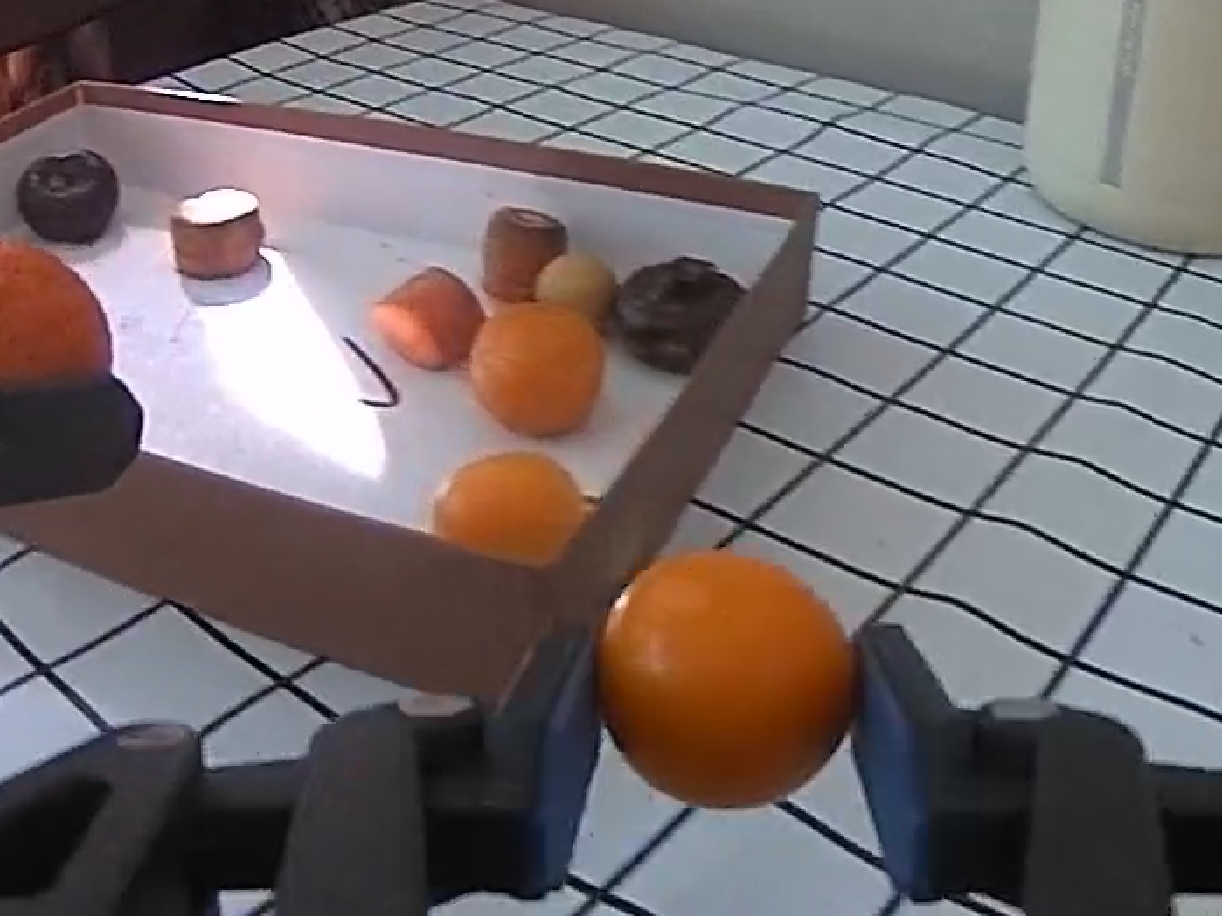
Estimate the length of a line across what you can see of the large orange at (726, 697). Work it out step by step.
Real size ≈ 2.7 cm
Edges: (726, 551), (726, 806)
Apparent size = 806 - 551 = 255 px
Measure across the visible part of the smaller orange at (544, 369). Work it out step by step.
Real size ≈ 3.8 cm
Edges: (469, 369), (604, 369)
Apparent size = 604 - 469 = 135 px
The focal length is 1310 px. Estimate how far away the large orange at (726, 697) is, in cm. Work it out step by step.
Depth = focal length * real size / apparent size = 1310 * 2.7 / 255 = 13.9 cm
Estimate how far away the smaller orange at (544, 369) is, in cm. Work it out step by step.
Depth = focal length * real size / apparent size = 1310 * 3.8 / 135 = 36.9 cm
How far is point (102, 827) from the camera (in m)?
0.073
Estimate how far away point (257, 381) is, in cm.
38.7
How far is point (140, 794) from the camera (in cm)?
7.8
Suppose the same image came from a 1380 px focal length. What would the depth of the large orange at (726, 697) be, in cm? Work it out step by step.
Depth = focal length * real size / apparent size = 1380 * 2.7 / 255 = 14.6 cm
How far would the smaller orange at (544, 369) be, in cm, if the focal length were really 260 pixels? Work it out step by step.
Depth = focal length * real size / apparent size = 260 * 3.8 / 135 = 7.3 cm
